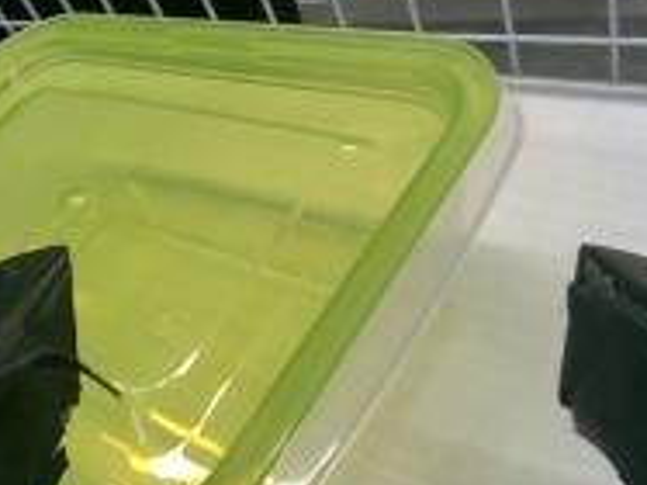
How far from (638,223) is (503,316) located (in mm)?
35

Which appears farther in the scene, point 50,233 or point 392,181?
point 50,233

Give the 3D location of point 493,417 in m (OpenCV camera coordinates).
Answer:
(0.031, 0.033, 0.143)

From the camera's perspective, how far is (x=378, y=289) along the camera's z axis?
4.26 inches

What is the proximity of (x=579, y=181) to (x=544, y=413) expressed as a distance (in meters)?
0.059

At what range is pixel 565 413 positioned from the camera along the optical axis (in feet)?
0.458

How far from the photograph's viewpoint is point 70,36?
199mm

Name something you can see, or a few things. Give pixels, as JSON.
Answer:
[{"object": "container", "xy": [115, 268]}]

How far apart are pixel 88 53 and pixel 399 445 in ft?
0.418

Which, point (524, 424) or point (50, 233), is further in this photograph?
point (50, 233)

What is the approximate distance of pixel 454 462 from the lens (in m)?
0.139

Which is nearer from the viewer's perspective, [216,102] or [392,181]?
[392,181]

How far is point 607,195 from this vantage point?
171 mm

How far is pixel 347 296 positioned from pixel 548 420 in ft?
0.179

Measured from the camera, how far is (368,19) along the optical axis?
1.813 meters

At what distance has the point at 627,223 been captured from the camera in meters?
0.164

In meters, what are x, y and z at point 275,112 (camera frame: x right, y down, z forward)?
(-0.011, -0.028, 0.163)

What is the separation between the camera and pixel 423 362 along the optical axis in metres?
0.156
